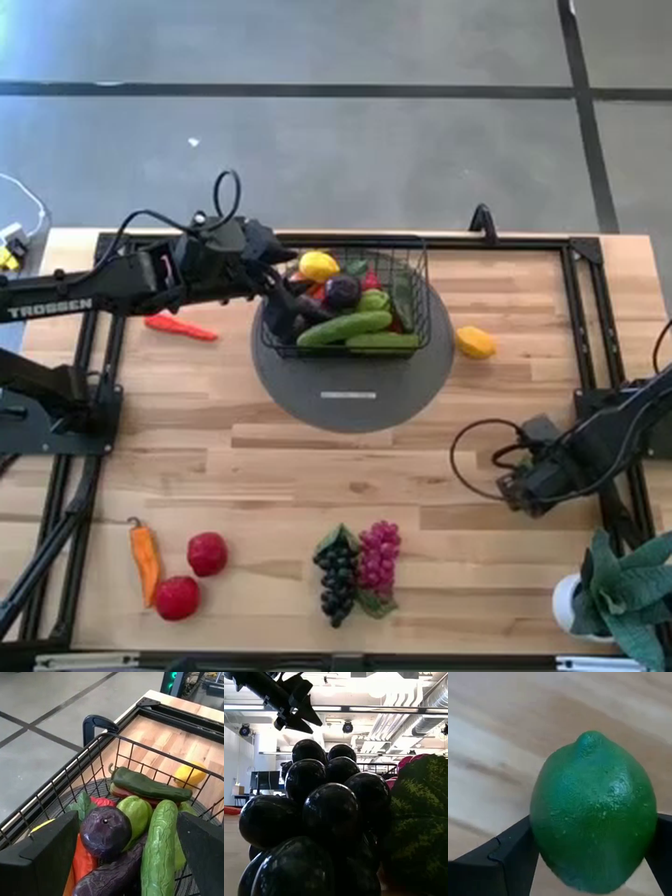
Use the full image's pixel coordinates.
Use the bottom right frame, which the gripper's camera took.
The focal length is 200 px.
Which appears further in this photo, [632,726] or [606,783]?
[632,726]

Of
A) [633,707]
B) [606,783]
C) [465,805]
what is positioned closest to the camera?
[606,783]

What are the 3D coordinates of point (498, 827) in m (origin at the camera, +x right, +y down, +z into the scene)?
(-0.036, 0.025, 0.118)

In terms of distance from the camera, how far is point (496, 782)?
110 mm

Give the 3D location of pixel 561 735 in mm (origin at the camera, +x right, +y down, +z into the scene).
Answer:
(1, -24, 101)

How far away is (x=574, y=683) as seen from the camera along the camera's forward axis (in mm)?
94

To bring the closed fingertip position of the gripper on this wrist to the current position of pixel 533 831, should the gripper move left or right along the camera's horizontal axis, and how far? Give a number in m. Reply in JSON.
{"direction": "left", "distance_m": 0.027}

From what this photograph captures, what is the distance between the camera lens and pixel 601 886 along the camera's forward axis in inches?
3.04

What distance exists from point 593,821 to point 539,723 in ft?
0.187

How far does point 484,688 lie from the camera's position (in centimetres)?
9.7

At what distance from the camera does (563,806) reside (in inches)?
2.81

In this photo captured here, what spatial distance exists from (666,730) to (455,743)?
10.6 centimetres

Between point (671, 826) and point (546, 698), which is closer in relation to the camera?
point (671, 826)

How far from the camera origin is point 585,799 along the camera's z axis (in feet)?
0.228

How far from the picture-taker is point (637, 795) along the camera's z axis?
7.2cm

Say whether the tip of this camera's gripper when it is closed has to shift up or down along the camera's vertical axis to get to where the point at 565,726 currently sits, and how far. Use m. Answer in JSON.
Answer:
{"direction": "up", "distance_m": 0.047}

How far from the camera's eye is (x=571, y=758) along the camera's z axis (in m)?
0.075

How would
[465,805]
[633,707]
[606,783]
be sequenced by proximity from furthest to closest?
[465,805] > [633,707] > [606,783]

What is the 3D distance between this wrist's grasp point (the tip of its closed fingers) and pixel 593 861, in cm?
3.8

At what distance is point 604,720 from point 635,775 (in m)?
0.037

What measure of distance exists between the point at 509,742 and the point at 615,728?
0.176ft

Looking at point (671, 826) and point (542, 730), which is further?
point (542, 730)

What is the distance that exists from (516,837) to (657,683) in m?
0.092

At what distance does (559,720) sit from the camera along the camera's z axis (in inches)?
3.90

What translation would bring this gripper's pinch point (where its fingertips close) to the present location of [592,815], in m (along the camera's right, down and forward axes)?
(-0.005, -0.008, -0.039)

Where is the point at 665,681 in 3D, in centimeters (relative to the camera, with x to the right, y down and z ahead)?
(4.9, -4.8, 9.1)
